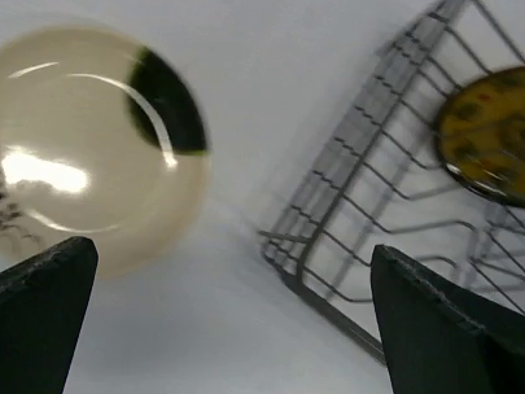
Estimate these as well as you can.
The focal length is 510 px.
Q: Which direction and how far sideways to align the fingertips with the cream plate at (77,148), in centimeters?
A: 10.2 cm to the left.
